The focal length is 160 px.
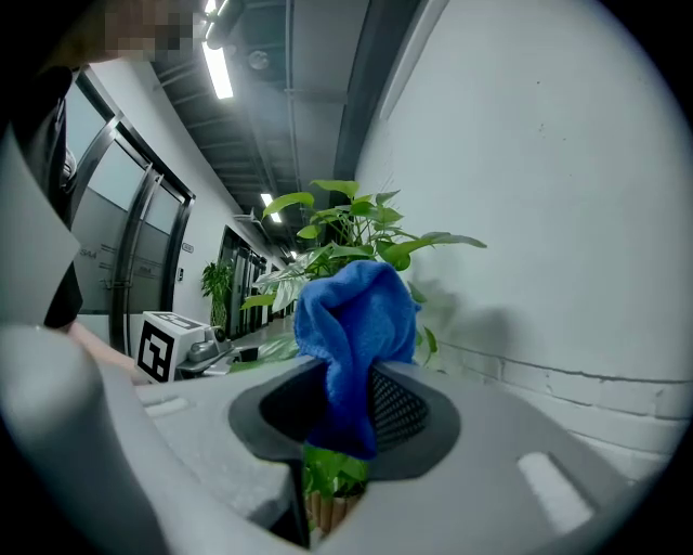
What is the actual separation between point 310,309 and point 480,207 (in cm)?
56.6

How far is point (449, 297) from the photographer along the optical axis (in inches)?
20.13

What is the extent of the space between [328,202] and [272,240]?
263.7 centimetres

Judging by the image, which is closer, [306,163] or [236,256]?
[306,163]

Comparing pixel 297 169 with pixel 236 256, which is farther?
pixel 236 256

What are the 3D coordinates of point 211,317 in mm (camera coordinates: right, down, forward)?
(-2469, 722, 2410)

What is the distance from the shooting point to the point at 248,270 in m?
4.106

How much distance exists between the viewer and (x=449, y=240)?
0.290 metres

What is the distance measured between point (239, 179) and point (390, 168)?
121.04 inches

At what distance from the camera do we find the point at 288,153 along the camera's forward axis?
7.059 feet

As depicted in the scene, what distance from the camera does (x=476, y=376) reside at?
1.170ft

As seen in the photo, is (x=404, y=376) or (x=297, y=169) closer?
(x=404, y=376)

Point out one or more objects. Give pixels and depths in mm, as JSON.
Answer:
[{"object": "cloth", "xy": [352, 326], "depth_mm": 96}]

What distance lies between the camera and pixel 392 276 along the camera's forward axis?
105 millimetres

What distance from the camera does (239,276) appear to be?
3.707 metres

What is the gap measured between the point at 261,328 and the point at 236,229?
303.1 centimetres

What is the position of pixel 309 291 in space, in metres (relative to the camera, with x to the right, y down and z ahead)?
(-0.024, 0.009, 0.099)

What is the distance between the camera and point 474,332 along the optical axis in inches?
15.64
